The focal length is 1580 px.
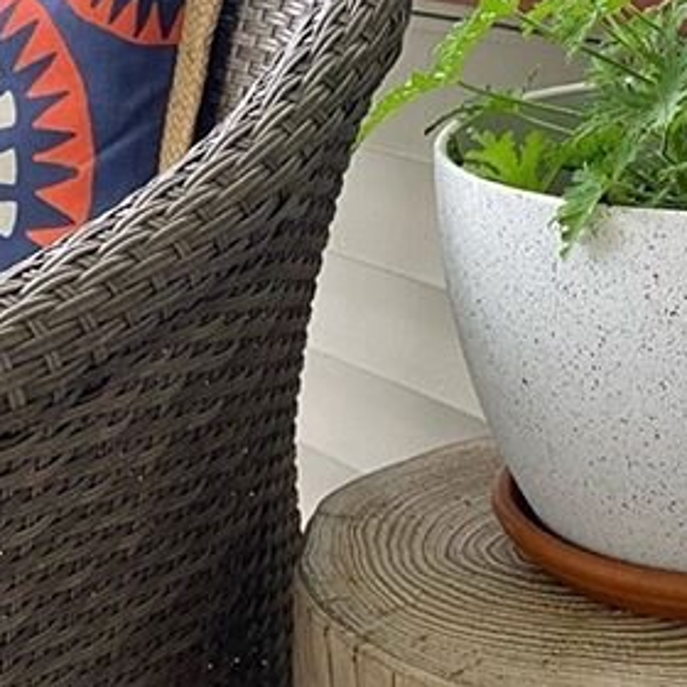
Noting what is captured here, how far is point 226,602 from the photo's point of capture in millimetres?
1060

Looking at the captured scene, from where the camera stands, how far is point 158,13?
1.07m

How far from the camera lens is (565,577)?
0.89 metres

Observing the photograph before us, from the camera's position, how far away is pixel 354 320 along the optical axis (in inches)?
61.2

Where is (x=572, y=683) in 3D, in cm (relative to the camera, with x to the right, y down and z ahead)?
(12, 17, 81)

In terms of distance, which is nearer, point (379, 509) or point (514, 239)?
point (514, 239)

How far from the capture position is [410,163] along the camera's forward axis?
4.70ft

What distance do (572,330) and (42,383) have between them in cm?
27

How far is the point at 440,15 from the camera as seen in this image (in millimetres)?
1373

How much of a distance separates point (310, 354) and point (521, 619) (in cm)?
78

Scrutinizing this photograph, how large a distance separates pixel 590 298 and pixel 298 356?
1.00ft

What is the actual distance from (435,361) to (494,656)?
2.16 feet

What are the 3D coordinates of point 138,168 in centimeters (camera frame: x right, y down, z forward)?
(-14, -12, 107)

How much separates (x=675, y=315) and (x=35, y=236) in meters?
0.47

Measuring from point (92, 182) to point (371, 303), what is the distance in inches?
20.0

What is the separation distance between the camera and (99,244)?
0.81m

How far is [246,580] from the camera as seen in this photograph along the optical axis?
107cm

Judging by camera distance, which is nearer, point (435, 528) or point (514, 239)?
point (514, 239)

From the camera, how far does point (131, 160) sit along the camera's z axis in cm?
107

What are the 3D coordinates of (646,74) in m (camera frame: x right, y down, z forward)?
(0.15, -0.13, 0.80)

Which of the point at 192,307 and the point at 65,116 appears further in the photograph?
the point at 65,116
